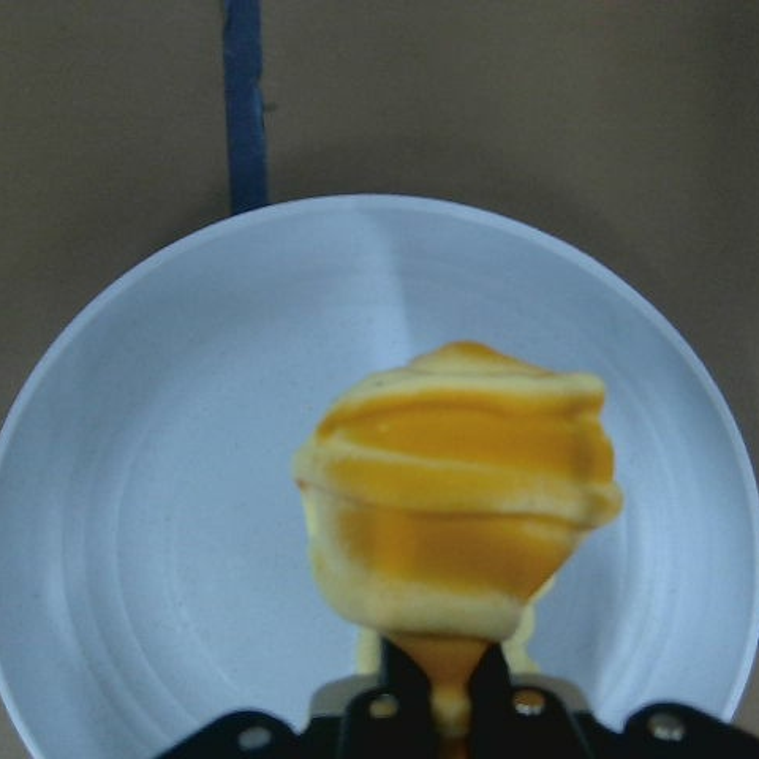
### To get my fingers lined up with the plate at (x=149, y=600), which way and how far do I move sideways? [millimetres]
left: 78

### Forward gap along the tool axis between gripper tips and the plate? [millimetres] Leave out the unit.
46

